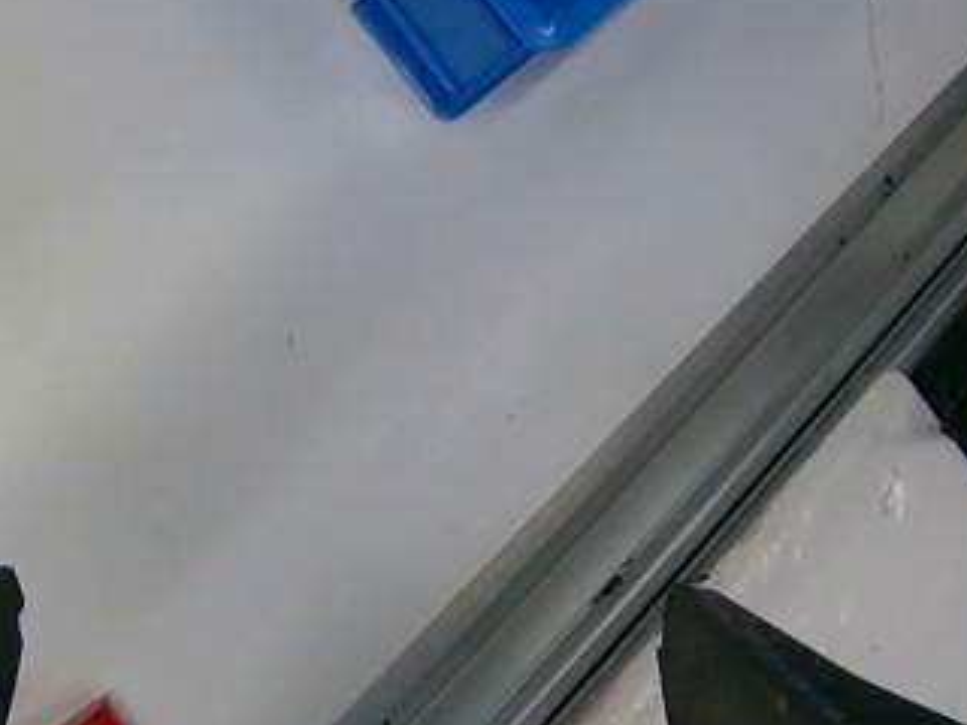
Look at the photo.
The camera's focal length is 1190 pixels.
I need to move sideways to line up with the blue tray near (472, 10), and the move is 0.033 m right.
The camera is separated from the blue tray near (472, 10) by 0.374 m.
